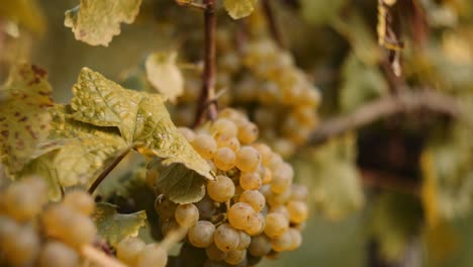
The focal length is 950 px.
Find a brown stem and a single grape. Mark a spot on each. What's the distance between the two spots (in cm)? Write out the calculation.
Brown stem: at (387, 110), depth ≈ 80.1 cm
Single grape: at (25, 198), depth ≈ 33.0 cm
Offset across the image ≈ 20.4 cm
Depth offset = 80.1 - 33.0 = 47.1 cm
Distance = √(offset across the image² + depth offset²) = √(20.4² + 47.1²) = 51.3 cm
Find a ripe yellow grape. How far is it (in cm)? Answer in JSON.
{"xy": [226, 238], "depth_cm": 41.4}
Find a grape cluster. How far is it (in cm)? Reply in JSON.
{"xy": [261, 91], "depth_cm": 61.9}
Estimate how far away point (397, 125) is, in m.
0.85
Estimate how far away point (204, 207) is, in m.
0.42
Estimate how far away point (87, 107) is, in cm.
41.5
